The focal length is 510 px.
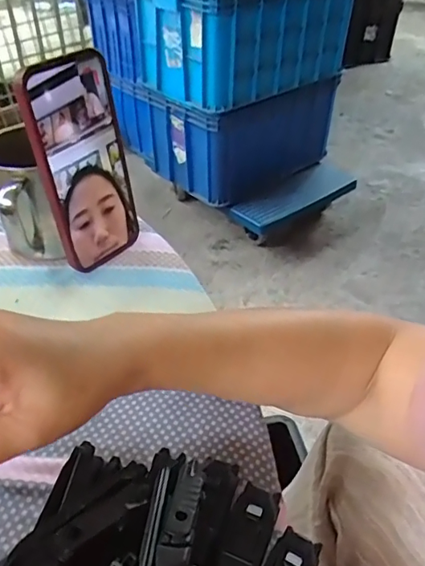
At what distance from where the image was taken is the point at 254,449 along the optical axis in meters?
0.302

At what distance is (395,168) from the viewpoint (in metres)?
2.354

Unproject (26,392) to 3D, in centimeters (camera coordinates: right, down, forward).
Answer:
(-7.7, 4.5, 20.4)

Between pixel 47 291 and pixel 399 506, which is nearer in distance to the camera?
pixel 399 506

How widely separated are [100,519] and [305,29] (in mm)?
1714

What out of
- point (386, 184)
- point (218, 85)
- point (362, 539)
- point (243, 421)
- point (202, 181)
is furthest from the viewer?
point (386, 184)

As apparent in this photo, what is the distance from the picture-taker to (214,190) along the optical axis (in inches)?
69.79

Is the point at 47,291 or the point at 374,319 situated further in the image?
the point at 47,291

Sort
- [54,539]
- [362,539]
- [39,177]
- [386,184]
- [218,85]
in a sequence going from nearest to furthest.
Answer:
1. [54,539]
2. [362,539]
3. [39,177]
4. [218,85]
5. [386,184]

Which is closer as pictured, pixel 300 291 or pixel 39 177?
pixel 39 177

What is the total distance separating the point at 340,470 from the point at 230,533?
0.164 meters

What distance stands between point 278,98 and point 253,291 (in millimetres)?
640

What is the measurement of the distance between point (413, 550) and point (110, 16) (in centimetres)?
246.9

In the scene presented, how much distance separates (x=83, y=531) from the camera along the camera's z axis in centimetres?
22.0

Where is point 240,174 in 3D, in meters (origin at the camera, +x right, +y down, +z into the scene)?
(0.094, -0.366, 1.772)

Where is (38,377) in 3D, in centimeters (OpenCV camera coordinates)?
(-7.2, 4.0, 20.5)

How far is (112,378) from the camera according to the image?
233 mm

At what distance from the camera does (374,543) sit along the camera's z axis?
0.352 m

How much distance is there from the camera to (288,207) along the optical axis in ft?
5.965

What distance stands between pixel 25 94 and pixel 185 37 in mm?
1322

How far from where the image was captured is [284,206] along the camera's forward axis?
183.8cm

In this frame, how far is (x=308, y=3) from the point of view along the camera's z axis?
5.268ft
